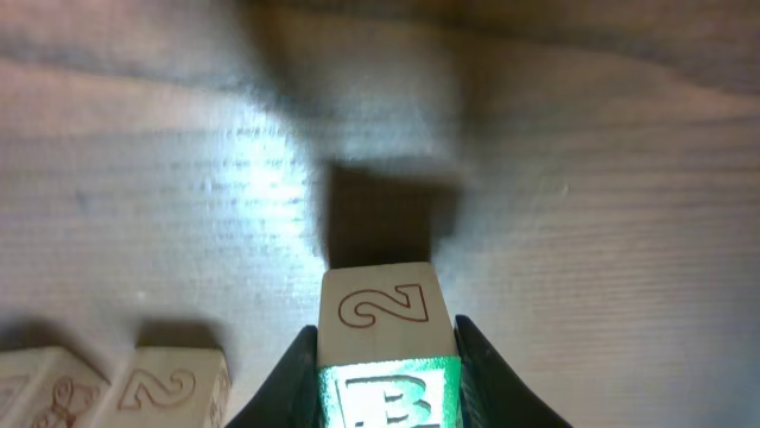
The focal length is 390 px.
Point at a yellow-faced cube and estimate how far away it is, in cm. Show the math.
Location: (388, 364)
Opposite edges: (318, 345), (455, 345)
Size in pixels = 455 - 318 = 137 px
Real size ≈ 3.0 cm
Distance from the camera = focal length * real size / size in pixels = 390 * 3.0 / 137 = 8.5 cm
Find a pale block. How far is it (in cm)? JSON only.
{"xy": [170, 392], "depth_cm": 12.0}
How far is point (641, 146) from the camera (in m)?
0.088
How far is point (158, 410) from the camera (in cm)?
11.8
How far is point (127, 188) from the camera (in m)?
0.089
